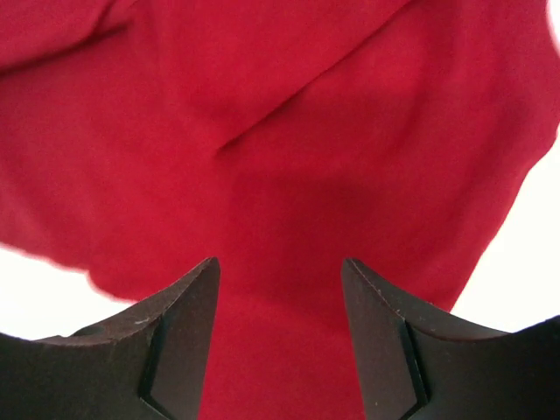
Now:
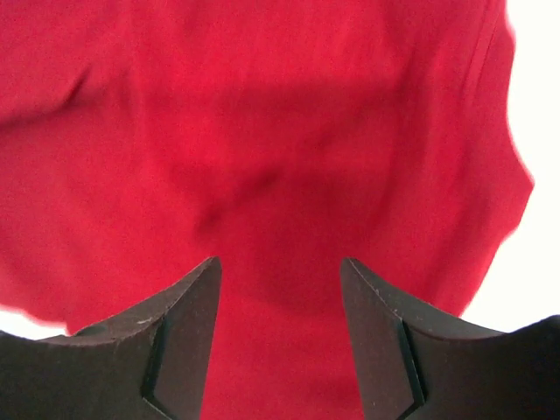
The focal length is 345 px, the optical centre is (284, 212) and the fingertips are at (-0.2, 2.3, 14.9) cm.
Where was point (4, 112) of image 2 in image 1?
[34, 41]
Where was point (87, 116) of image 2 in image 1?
[113, 43]
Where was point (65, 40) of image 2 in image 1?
out of view
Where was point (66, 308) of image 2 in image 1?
[89, 251]
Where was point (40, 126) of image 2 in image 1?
[68, 55]
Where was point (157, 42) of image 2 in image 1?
out of view
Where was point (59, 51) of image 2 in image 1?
out of view
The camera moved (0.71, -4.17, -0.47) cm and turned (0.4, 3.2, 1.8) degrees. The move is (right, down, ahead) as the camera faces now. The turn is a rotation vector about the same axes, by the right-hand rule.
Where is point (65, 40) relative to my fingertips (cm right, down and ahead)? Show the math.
In image 1: out of view, so can't triangulate
Depth: about 23.7 cm
Right of the camera: about -15.3 cm
Down from the camera: about -12.0 cm
From the fingertips = (right, down, depth) - fingertips = (-15.3, -12.0, 23.7) - (-0.2, 2.3, 14.9) = (-15.1, -14.3, 8.8) cm
Between the fingers? no
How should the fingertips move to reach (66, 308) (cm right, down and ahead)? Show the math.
In image 1: (89, 251)
Lens distortion: small
Corrected for the turn = (89, 251) rotated by (-0.4, -3.2, -1.8) degrees = (64, 261)
Shift in y = 261 - 308 = -47 px
Pixels from centre = 261 - 212 = 49 px
Depth = (focal length * move down - pixels from centre * move ahead) / shift = (345 * (-4.17) - 49 * (-0.47)) / (-47) = (-1438.65 - (-23.03)) / (-47) = -1415.62 / (-47) = 30.1 cm
Right of the camera: about -19.3 cm
Down from the camera: about 8.5 cm
From the fingertips = (right, down, depth) - fingertips = (-19.3, 8.5, 30.1) - (-0.2, 2.3, 14.9) = (-19.1, 6.2, 15.2) cm
Between the fingers? no
